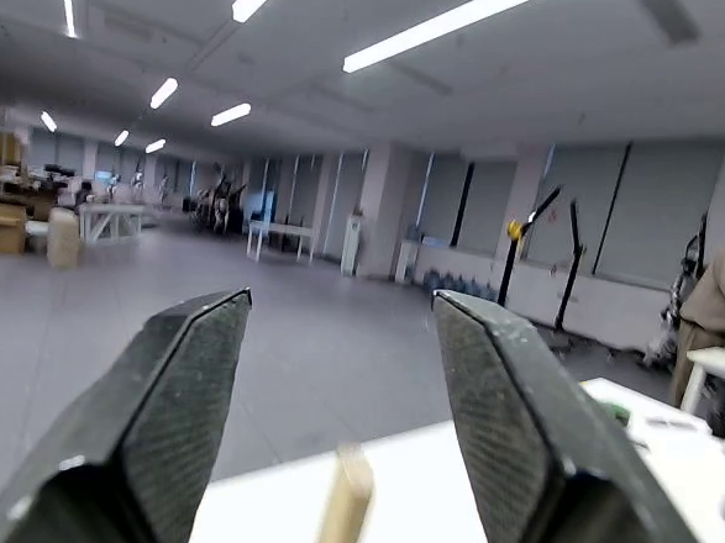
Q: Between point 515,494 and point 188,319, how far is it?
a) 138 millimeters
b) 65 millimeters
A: b
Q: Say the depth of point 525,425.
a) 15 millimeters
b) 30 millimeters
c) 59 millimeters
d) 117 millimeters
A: c
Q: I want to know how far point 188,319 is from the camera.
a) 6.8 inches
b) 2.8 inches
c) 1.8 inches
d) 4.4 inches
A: b
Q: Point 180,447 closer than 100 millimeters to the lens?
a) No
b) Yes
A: b
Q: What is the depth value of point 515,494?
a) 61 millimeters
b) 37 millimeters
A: a
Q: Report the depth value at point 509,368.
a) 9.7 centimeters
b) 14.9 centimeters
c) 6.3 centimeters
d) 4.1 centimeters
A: c
